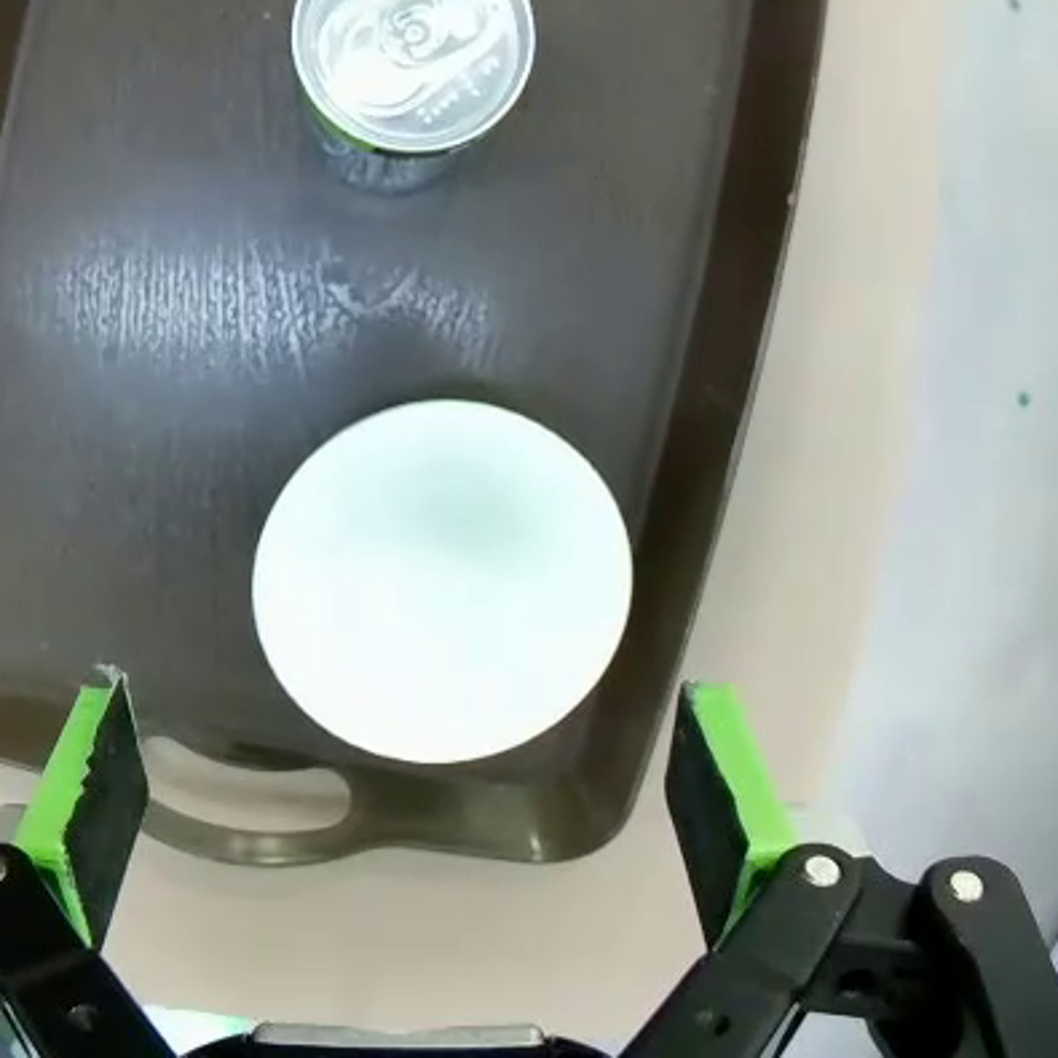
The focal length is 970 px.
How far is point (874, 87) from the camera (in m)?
0.31
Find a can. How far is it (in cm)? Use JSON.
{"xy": [413, 20], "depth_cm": 19.5}
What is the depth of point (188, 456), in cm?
33.2
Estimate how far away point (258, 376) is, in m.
0.33
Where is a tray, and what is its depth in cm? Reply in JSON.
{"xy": [151, 306], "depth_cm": 32.3}
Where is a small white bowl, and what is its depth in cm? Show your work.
Pixel: (443, 555)
Opposite edges: (308, 715), (575, 448)
Size in the image = √((575 − 308)² + (715 − 448)²) = 378 px
Physical size ≈ 11.4 cm
Distance from the camera = focal length × physical size ÷ size in the image = 970 × 11.4 ÷ 378 = 29.3 cm
